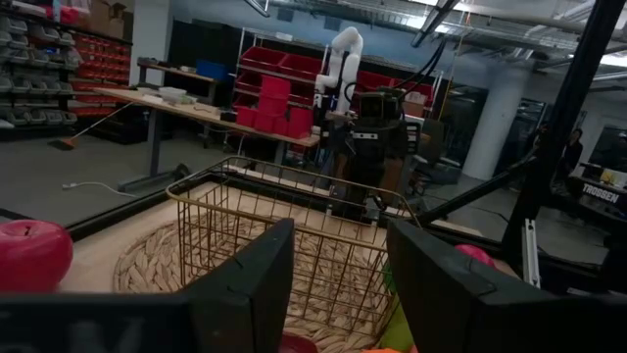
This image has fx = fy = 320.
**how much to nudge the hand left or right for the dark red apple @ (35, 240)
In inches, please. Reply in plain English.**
About 11.0 inches left, I think.

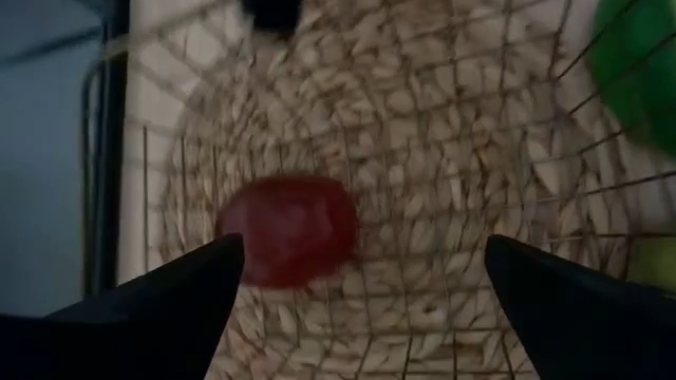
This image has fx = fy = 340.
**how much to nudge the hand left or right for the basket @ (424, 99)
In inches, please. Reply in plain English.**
About 2.0 inches right, I think.

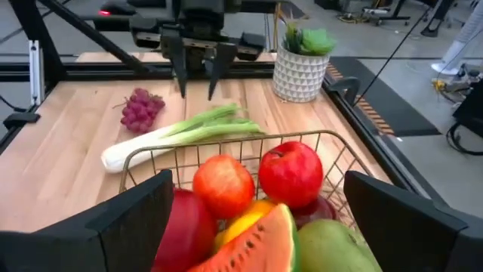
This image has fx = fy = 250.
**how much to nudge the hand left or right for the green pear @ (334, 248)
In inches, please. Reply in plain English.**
About 2.7 inches right, I think.

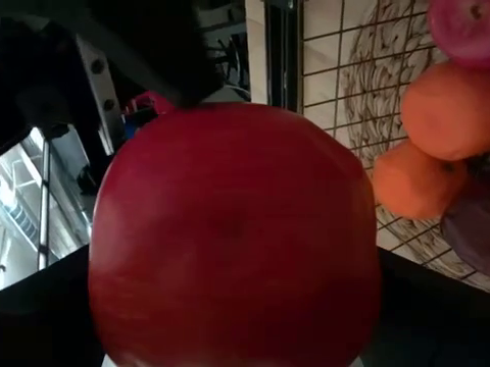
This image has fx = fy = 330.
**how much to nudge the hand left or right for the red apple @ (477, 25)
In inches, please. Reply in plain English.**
About 5.7 inches right, I think.

